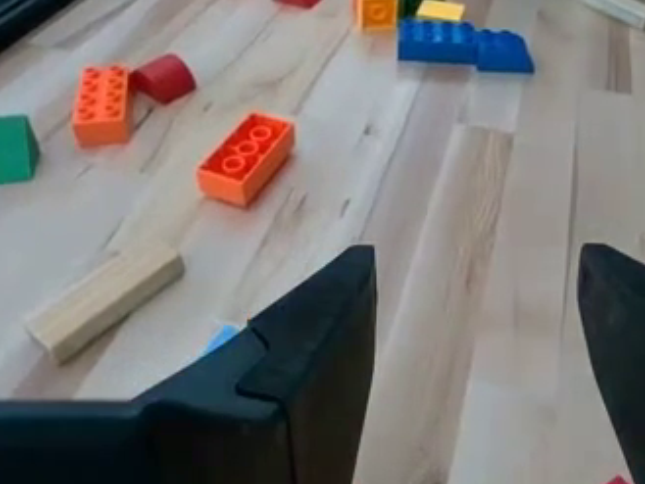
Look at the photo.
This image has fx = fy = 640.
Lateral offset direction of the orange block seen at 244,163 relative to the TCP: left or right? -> Left
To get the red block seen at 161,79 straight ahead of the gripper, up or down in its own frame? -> Down
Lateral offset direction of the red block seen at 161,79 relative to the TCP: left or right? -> Left
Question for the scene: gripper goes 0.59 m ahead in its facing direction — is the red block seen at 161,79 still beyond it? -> No
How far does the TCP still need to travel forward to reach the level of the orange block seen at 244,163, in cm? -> About 26.4 cm
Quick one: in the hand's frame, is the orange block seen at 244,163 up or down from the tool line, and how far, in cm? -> 7.4 cm down
